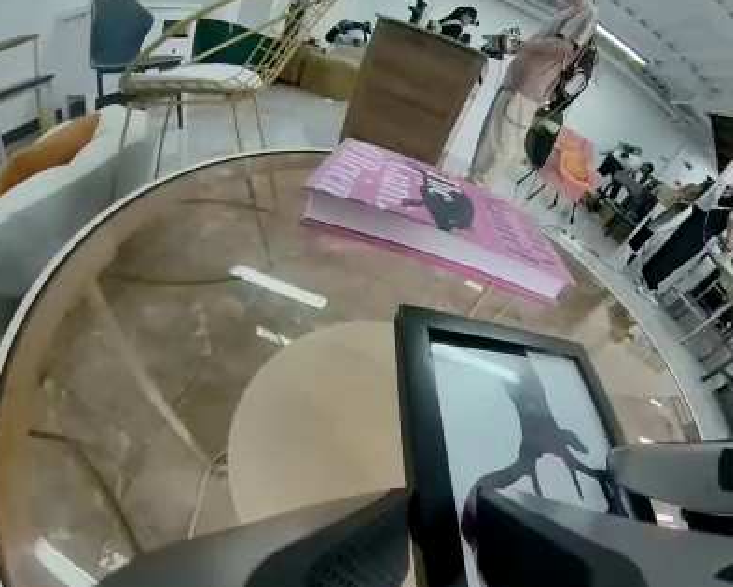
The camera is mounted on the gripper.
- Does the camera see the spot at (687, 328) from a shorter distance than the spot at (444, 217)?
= no
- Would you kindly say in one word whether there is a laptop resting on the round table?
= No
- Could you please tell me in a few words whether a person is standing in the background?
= Yes, a person is standing there
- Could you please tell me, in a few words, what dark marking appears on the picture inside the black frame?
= A dark hand-like silhouette
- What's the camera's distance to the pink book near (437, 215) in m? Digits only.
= 0.22
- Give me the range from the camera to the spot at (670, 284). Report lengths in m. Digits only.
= 1.90
